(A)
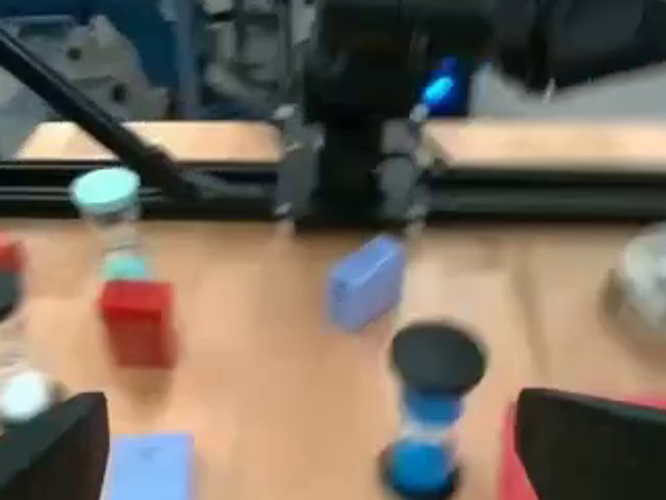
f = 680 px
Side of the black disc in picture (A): right.
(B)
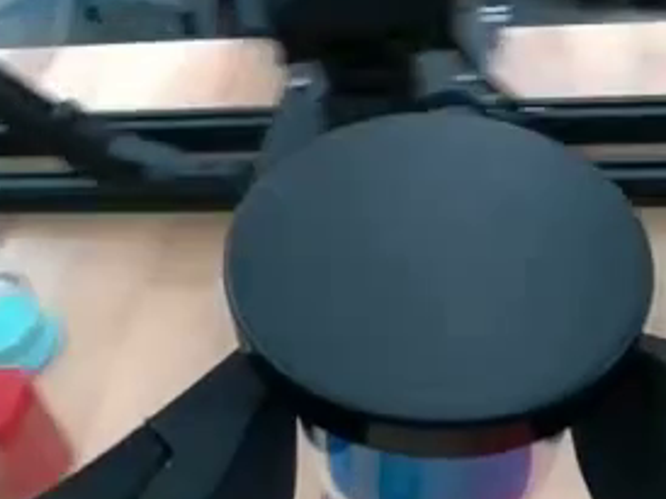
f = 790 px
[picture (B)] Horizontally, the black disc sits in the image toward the right.
